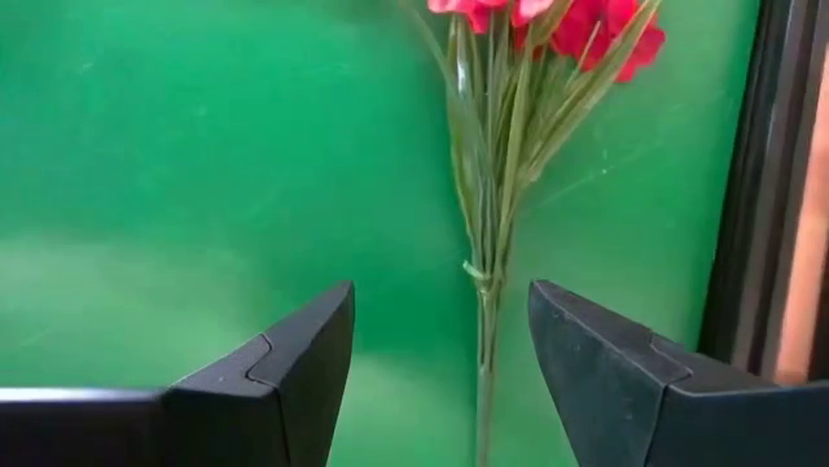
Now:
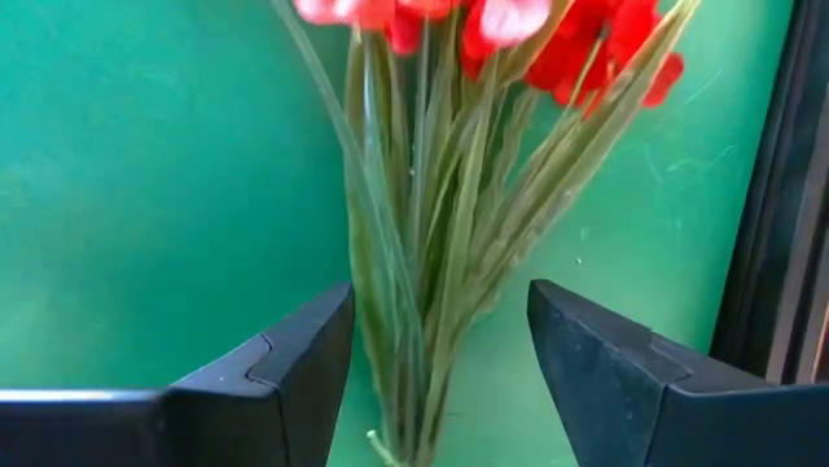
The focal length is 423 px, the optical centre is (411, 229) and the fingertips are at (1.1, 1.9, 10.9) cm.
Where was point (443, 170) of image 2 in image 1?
[504, 99]
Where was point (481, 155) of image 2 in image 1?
[527, 94]
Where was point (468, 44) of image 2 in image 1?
[513, 20]
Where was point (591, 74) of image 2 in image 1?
[594, 44]
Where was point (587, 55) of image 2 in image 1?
[591, 31]
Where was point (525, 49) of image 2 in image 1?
[544, 19]
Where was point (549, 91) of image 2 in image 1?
[570, 56]
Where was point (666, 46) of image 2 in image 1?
[644, 20]
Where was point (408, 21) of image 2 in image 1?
[482, 12]
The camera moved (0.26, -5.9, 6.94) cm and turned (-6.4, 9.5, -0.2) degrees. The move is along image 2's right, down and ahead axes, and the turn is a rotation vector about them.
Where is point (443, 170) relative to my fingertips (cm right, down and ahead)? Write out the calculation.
Match in image 1: (504, 99)
Lens distortion: small
Corrected for the turn = (504, 99) rotated by (6.4, -9.5, 0.2) degrees = (435, 49)
Parallax in y = 49 - 170 = -121 px
Pixels from centre = 49 - 229 = -180 px
Depth = (focal length · move down - pixels from centre · move ahead) / parallax = (423 · (-5.9) - (-180) · 6.94) / (-121) = (-2495.7 - (-1249.2)) / (-121) = -1246.5 / (-121) = 10.3 cm
Right of the camera = (x - centre x) · depth / focal length = (443 - 411) · 10.3 / 423 = 0.8 cm
Down from the camera = (y - centre y) · depth / focal length = (170 - 229) · 10.3 / 423 = -1.4 cm
From the fingertips = (right, down, depth) - fingertips = (0.8, -1.4, 10.3) - (1.1, 1.9, 10.9) = (-0.3, -3.3, -0.6) cm
Between the fingers? no
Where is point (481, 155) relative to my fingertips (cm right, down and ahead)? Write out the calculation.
Match in image 1: (527, 94)
Lens distortion: small
Corrected for the turn = (527, 94) rotated by (6.4, -9.5, 0.2) degrees = (458, 45)
Parallax in y = 45 - 155 = -110 px
Pixels from centre = 45 - 229 = -184 px
Depth = (focal length · move down - pixels from centre · move ahead) / parallax = (423 · (-5.9) - (-184) · 6.94) / (-110) = (-2495.7 - (-1276.96)) / (-110) = -1218.74 / (-110) = 11.1 cm
Right of the camera = (x - centre x) · depth / focal length = (481 - 411) · 11.1 / 423 = 1.8 cm
Down from the camera = (y - centre y) · depth / focal length = (155 - 229) · 11.1 / 423 = -1.9 cm
From the fingertips = (right, down, depth) - fingertips = (1.8, -1.9, 11.1) - (1.1, 1.9, 10.9) = (0.7, -3.8, 0.2) cm
Between the fingers? no
